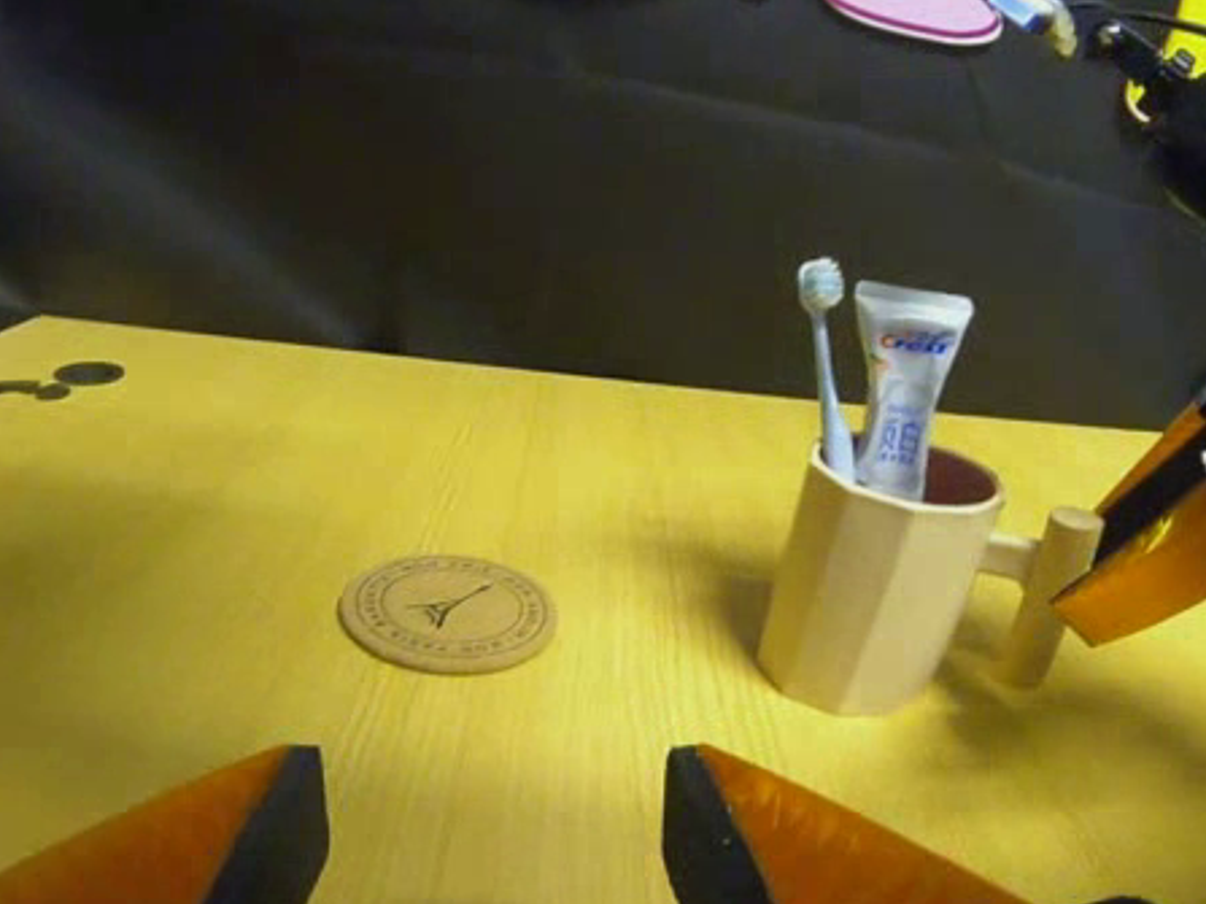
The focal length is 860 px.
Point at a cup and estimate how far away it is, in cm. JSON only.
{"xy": [880, 557], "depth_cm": 28.4}
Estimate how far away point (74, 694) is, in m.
0.27
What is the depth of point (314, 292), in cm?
68.5
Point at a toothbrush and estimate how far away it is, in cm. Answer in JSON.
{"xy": [832, 435], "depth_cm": 32.4}
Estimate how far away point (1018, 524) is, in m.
0.47
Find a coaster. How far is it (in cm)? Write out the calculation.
Location: (438, 611)
Edges: (338, 615), (551, 615)
Apparent size = 551 − 338 = 213 px
True size ≈ 9.2 cm
Distance = focal length × true size / apparent size = 860 × 9.2 / 213 = 37.1 cm
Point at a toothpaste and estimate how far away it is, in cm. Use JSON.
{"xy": [915, 322], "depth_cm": 29.4}
